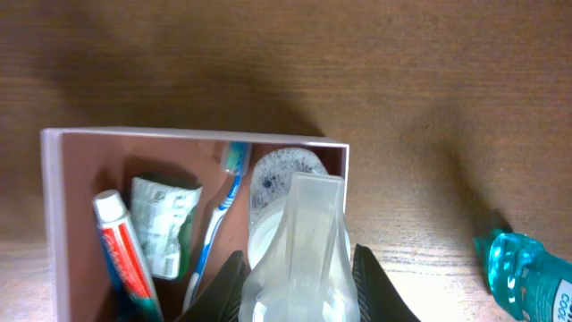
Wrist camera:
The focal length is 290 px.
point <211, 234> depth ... 272 mm
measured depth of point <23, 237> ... 284 mm
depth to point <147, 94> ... 267 mm
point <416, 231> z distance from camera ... 285 mm
